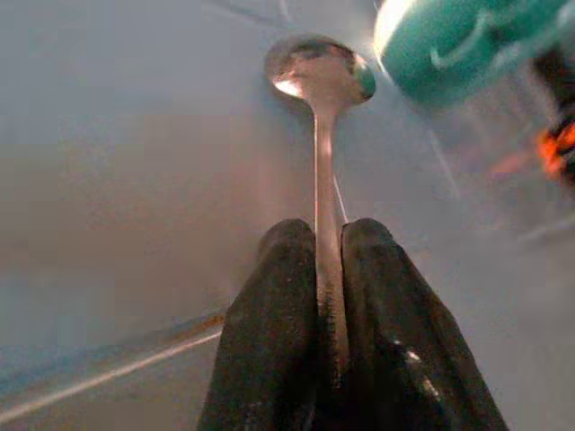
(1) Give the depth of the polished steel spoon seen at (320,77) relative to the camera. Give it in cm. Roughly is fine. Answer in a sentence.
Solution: The z-distance from the camera to the polished steel spoon seen at (320,77) is 14 centimetres.
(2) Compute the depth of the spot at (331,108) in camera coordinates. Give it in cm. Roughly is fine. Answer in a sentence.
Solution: The z-distance from the camera to the spot at (331,108) is 13 centimetres.
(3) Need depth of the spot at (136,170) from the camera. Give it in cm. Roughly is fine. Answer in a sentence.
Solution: The estimated depth of the spot at (136,170) from the camera is 9 centimetres.
